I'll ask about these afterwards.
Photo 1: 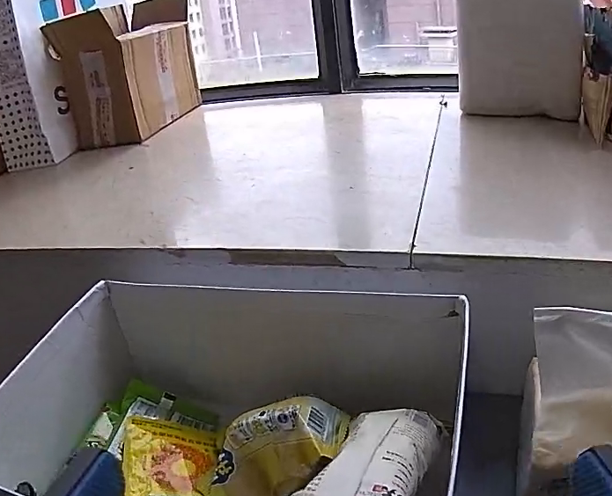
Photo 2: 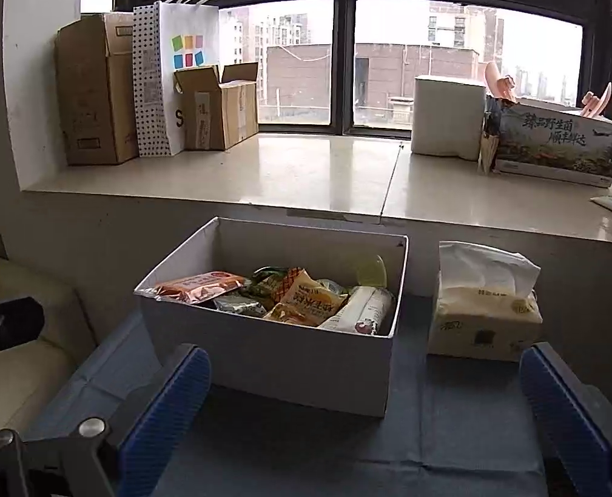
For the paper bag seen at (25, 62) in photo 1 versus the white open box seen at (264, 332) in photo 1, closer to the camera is the white open box.
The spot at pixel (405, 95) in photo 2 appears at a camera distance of 96.5 cm.
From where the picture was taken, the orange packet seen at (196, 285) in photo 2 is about 41.6 cm away.
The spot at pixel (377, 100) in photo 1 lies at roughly 81.6 cm from the camera.
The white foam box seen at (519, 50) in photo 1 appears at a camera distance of 61.9 cm.
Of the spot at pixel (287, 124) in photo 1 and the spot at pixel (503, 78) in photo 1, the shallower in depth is the spot at pixel (503, 78) in photo 1.
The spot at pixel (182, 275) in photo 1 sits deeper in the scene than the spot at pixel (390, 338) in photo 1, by 7.9 cm.
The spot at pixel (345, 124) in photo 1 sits 69.9 cm from the camera.
